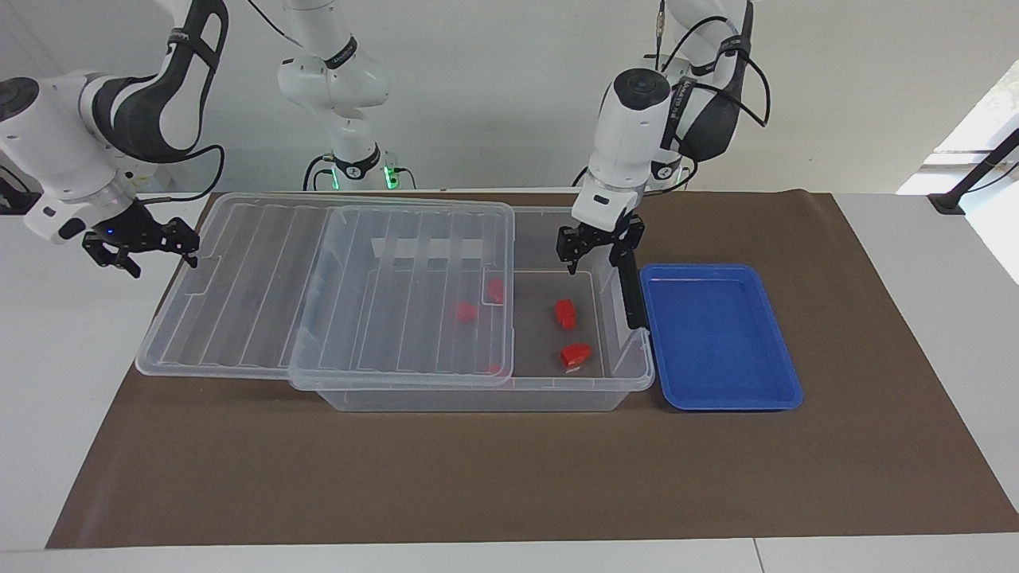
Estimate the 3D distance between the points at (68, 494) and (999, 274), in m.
1.939
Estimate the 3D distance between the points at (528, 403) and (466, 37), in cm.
119.8
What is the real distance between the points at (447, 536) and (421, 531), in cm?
4.4
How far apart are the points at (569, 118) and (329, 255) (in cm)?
120.8
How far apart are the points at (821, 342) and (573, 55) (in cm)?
114.9
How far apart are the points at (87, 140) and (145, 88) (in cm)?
10.0
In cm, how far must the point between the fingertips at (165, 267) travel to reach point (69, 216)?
20.7
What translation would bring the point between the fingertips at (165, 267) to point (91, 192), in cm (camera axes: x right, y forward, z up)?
3.9, -19.6, 9.3
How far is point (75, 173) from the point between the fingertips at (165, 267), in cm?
25.4
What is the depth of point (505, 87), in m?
1.697
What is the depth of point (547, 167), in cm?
200.0
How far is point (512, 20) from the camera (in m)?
1.506
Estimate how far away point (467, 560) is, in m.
0.769
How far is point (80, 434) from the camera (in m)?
0.869
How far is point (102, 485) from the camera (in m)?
0.820
